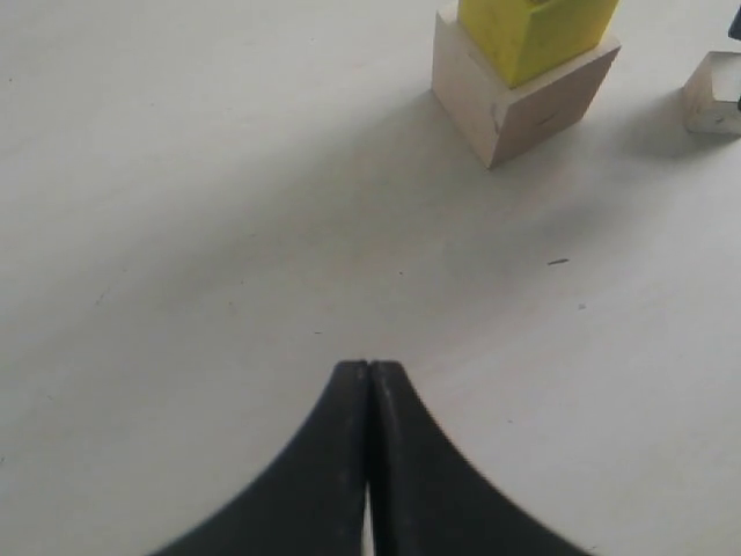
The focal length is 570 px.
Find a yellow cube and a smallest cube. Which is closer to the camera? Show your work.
Yellow cube: at (533, 30), depth ≈ 28.7 cm
Smallest cube: at (712, 93), depth ≈ 36.8 cm
Depths: 28.7 < 36.8
Closer: yellow cube
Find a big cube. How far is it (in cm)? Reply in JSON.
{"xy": [521, 97], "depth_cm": 32.7}
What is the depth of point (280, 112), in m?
0.426
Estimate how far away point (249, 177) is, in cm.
40.9
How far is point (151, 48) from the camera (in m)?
0.453
